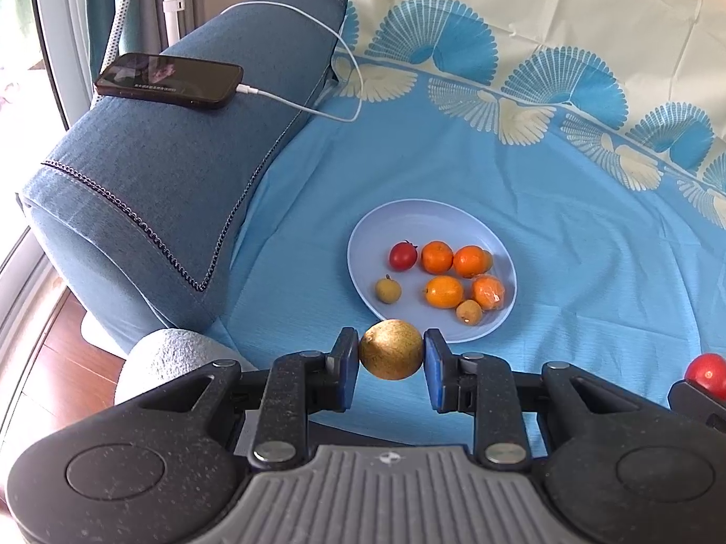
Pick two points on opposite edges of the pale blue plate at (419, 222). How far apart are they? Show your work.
Physical size ≈ 19.7 cm
Opposite edges: (349, 238), (515, 297)
Apparent size = √((515 - 349)² + (297 - 238)²) = 176 px
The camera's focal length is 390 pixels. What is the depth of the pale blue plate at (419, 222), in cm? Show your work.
Depth = focal length × physical size / apparent size = 390 × 19.7 / 176 = 43.7 cm
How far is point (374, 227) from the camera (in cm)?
45.8
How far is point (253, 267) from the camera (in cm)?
41.0
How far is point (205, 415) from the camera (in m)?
0.069
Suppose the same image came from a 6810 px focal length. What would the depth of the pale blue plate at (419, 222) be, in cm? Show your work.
Depth = focal length × physical size / apparent size = 6810 × 19.7 / 176 = 762.3 cm
